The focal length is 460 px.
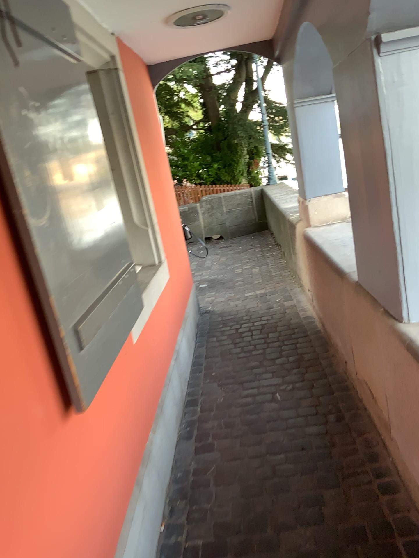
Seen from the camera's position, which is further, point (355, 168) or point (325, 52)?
point (325, 52)

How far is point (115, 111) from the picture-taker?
110 inches

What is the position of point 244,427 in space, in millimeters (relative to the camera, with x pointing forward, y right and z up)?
(2451, 180, -791)

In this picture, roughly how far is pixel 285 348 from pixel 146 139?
1.79 metres

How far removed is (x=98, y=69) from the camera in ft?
8.39

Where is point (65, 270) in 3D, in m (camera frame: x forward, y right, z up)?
(1.28, -0.40, 0.02)

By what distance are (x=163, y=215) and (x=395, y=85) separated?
6.98 feet

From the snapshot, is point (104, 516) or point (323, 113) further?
point (323, 113)

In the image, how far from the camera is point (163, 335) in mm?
2762

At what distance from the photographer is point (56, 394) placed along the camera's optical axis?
1.24m

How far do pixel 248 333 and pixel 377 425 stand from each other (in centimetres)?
162

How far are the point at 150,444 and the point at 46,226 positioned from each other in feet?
3.93

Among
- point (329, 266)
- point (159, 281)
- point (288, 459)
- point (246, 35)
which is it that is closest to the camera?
point (288, 459)

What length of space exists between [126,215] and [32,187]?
1233 mm

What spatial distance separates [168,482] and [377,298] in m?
1.25

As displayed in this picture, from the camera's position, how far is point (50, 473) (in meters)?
1.13

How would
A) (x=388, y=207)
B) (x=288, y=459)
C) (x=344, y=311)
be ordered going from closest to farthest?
1. (x=388, y=207)
2. (x=288, y=459)
3. (x=344, y=311)

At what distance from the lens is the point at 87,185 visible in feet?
5.36

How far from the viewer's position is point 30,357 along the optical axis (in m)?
1.14

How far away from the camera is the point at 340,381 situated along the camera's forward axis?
272cm

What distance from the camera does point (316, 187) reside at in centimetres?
369

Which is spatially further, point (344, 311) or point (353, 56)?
point (344, 311)

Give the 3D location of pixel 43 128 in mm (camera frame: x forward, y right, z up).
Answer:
(1343, -482, 430)
